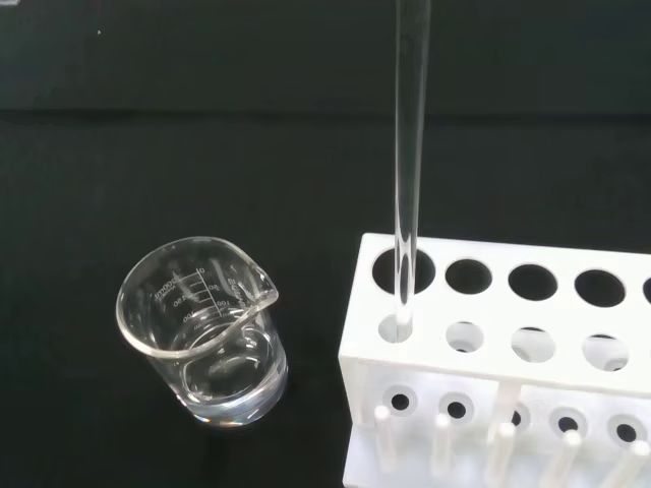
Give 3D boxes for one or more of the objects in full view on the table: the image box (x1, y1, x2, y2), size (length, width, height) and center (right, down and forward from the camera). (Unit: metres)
1. clear glass beaker: [116, 237, 287, 427]; [0.066, 0.065, 0.098]; [-0.059, 0.052, 0.331] m

